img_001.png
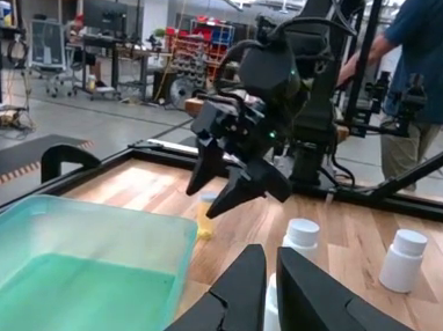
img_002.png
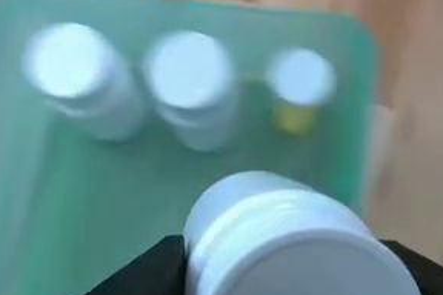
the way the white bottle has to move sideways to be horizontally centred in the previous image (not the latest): left.
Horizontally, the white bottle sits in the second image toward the left.
